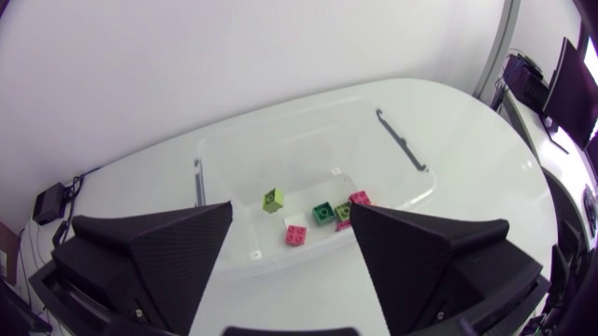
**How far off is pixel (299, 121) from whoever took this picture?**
approx. 30.8 cm

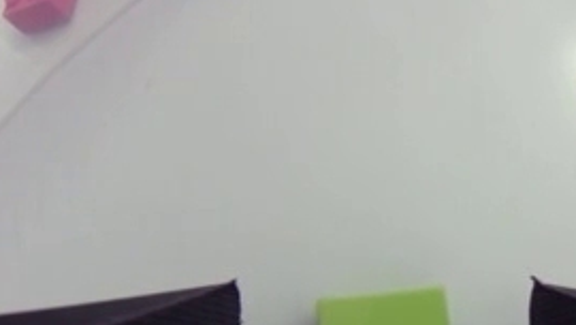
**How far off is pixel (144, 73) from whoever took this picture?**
approx. 18.7 cm

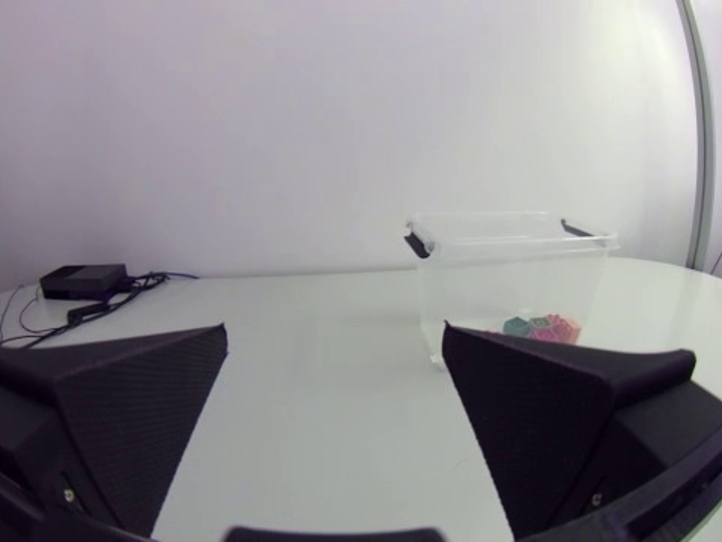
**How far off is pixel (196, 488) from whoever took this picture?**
approx. 24.4 cm

